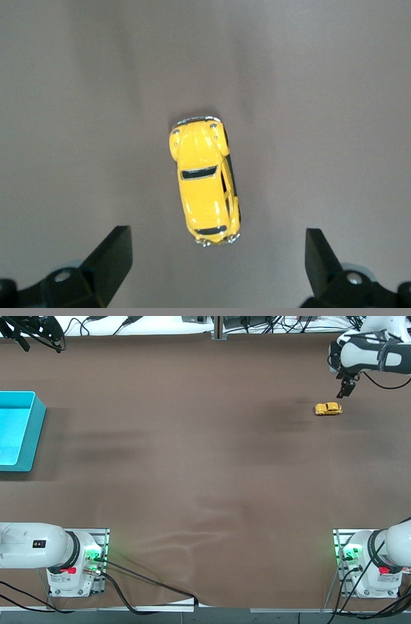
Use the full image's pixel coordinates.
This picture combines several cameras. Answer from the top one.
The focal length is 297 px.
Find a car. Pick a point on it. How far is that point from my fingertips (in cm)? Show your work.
Where the fingertips would meet: at (221, 234), depth ~ 16.4 cm
Car: at (206, 180), depth ~ 22.9 cm
Ahead = object depth - fingertip depth = 22.9 - 16.4 = 6.5 cm
Right of the fingertips ~ -1.6 cm
Down from the fingertips ~ -1.8 cm
Total distance = sqrt(ahead**2 + right**2 + down**2) = sqrt(6.5**2 + (-1.6)**2 + (-1.8)**2) = 6.9 cm
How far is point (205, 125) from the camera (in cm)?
23.8
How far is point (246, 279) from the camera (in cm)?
27.5
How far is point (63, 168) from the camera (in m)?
0.27
